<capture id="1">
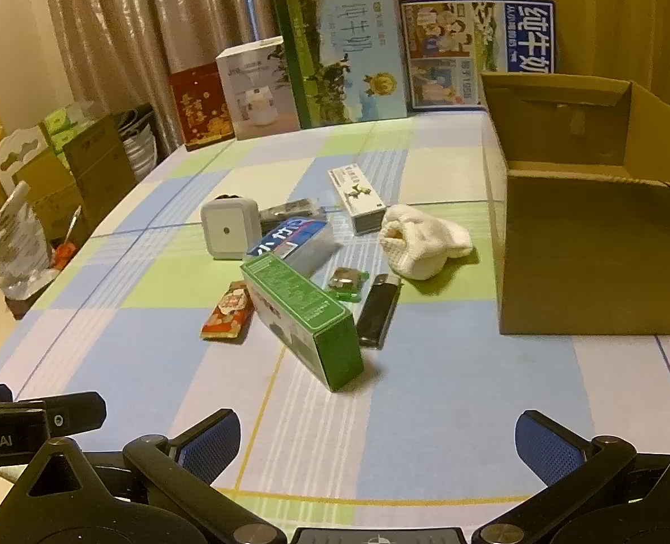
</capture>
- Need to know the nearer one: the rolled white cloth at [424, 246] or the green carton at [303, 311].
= green carton
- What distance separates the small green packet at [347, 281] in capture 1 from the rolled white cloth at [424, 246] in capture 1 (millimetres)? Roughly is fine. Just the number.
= 75
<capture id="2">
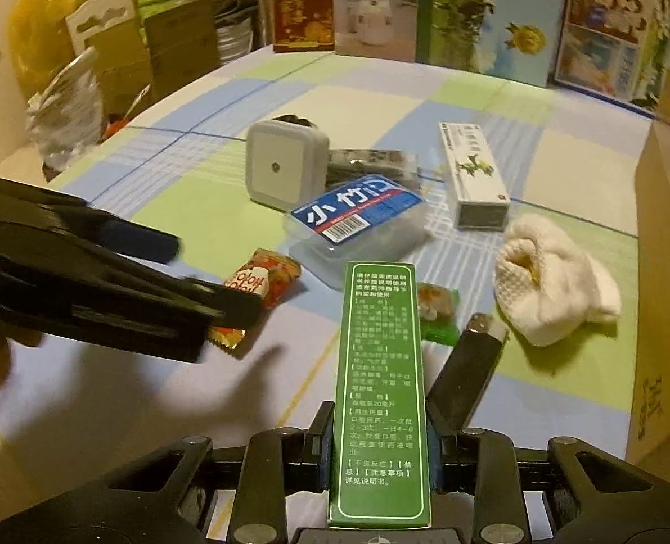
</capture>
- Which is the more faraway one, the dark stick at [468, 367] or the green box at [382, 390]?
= dark stick
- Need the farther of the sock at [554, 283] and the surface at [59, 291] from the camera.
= sock at [554, 283]
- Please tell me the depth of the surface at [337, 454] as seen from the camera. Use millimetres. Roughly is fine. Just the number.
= 107
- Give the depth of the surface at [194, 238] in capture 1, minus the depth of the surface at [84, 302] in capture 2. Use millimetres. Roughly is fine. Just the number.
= 405
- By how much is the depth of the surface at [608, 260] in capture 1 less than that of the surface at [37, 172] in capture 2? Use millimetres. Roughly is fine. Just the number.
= 827
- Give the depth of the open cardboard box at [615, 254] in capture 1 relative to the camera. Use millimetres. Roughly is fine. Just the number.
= 227
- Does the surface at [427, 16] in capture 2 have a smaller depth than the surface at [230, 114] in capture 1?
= yes
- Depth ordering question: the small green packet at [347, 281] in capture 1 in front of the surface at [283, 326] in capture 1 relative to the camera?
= no
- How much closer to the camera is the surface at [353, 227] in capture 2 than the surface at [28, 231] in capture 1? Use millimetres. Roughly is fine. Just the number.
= 805
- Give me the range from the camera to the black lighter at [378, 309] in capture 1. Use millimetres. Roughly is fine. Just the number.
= 333
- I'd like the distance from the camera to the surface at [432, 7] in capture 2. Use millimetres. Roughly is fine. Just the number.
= 514
